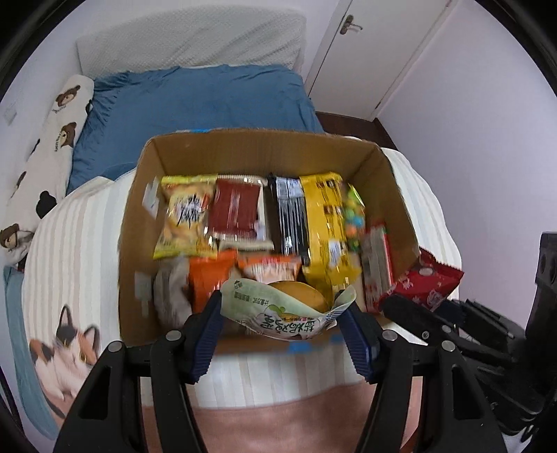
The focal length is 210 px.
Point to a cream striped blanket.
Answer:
(80, 237)

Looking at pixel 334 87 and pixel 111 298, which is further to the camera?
pixel 334 87

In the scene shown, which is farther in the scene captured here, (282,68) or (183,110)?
(282,68)

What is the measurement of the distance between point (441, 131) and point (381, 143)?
27.14 inches

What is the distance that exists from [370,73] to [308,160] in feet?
6.043

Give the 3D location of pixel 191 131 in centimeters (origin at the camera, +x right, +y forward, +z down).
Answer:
(-11.4, 23.4, -13.2)

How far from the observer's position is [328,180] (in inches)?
12.96

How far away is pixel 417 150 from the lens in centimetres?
155.1

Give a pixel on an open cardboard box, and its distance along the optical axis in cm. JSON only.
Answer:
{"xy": [146, 216], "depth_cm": 23.8}

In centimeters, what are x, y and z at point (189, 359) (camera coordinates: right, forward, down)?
(-3.4, 6.5, 4.6)

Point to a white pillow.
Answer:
[188, 38]

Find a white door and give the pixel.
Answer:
(369, 52)

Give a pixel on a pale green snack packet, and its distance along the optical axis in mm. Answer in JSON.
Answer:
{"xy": [275, 310], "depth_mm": 100}

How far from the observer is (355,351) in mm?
80

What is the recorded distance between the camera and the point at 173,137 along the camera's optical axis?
0.233 metres

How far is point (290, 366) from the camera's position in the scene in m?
0.254

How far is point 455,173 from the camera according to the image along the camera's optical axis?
3.981 ft

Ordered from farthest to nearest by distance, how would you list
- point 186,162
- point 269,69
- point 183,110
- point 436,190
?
point 436,190 > point 269,69 > point 183,110 > point 186,162

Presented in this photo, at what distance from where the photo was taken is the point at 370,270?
28.7 centimetres

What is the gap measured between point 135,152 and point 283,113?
68.6cm

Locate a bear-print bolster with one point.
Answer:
(52, 132)

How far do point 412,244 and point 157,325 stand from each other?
0.337 meters

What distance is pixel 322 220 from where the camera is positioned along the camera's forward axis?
0.973ft
